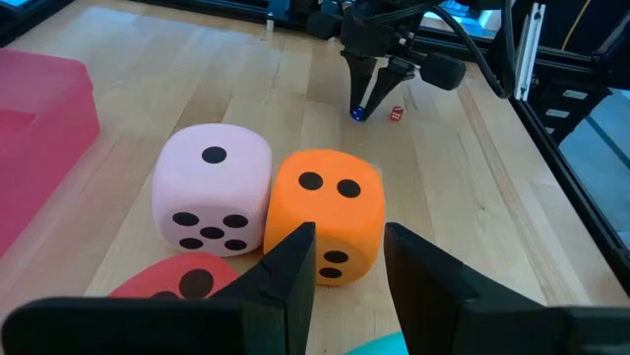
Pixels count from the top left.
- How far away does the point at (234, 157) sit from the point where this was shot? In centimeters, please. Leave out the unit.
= 23.3
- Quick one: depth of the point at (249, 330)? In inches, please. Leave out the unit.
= 1.5
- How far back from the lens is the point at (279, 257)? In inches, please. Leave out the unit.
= 3.1
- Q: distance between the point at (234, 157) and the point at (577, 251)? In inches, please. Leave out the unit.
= 14.7
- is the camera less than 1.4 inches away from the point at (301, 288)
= no
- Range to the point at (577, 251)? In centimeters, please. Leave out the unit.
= 34.4
